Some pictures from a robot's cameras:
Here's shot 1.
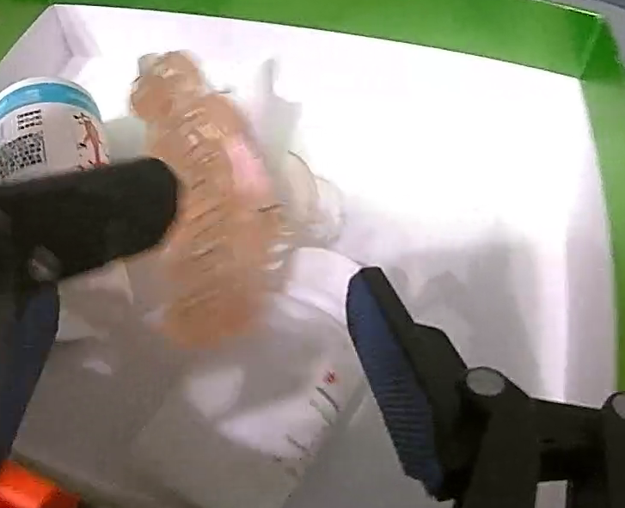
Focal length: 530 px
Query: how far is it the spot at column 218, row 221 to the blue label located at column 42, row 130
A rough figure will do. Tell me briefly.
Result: Approximately 3 inches.
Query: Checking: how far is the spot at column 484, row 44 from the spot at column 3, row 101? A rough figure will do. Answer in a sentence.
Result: I get 8 inches.
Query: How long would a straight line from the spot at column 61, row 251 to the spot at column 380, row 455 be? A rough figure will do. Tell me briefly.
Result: About 5 inches.
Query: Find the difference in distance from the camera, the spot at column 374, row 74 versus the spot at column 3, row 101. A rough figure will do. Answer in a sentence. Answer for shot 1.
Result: Depth difference is 2 inches.
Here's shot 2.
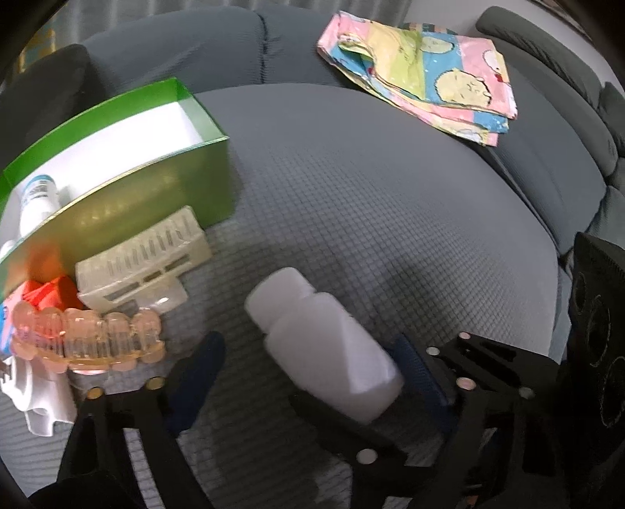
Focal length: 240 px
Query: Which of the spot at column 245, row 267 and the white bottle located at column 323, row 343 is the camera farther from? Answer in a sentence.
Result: The more distant is the spot at column 245, row 267.
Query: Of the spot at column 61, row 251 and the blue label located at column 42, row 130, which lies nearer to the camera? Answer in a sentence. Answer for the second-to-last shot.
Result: The closer one is the spot at column 61, row 251.
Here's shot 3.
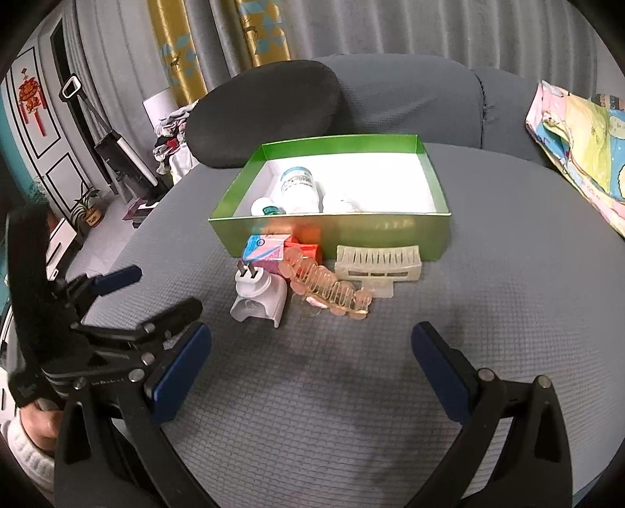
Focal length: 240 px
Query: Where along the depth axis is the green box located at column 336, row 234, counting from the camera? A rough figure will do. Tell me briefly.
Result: Roughly 10 inches from the viewpoint.
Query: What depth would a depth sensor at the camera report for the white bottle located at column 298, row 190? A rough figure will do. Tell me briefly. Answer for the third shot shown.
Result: Close to 12 inches.
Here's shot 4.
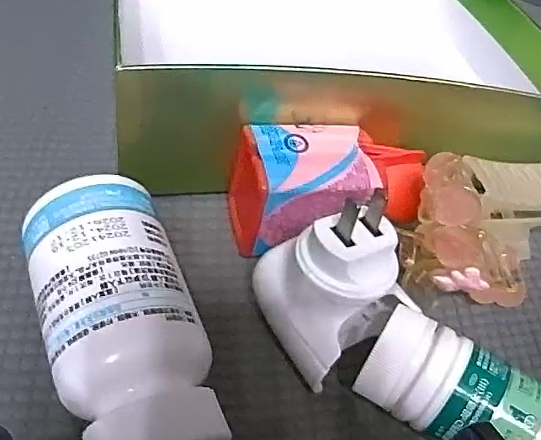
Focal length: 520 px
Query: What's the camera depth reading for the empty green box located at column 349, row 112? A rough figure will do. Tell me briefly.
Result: Roughly 9 inches from the viewpoint.
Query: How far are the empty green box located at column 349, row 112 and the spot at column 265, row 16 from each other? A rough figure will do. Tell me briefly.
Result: Approximately 7 inches.
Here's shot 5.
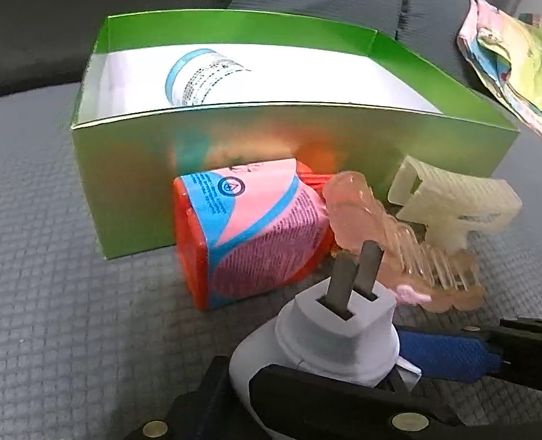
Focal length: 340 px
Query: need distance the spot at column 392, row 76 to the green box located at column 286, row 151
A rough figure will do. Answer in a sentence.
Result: My estimate is 9 inches.
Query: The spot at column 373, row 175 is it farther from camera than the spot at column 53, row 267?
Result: Yes
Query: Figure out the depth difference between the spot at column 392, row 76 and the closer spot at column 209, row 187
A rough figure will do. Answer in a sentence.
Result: The gap is 7 inches.
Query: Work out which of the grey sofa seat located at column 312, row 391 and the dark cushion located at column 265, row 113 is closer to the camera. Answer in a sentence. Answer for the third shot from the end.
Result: I'd say the grey sofa seat.
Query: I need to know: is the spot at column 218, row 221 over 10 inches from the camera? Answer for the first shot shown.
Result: No
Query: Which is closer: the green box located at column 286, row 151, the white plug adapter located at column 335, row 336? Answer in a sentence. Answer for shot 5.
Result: The white plug adapter is the nearer one.
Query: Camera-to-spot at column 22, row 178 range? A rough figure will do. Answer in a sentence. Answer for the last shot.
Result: The spot at column 22, row 178 sits about 7 inches away.
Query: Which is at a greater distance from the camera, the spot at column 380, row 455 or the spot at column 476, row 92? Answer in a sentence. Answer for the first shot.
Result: The spot at column 476, row 92 is farther.
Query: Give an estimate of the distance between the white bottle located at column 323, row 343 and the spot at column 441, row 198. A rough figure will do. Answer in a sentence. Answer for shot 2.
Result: I'd say 10 inches.
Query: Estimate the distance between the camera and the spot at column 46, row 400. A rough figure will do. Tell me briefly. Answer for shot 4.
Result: Maybe 6 inches.
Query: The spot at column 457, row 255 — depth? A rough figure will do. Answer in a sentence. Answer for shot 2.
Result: Its depth is about 8 inches.
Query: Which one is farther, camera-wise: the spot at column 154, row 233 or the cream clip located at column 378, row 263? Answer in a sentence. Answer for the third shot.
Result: It would be the spot at column 154, row 233.
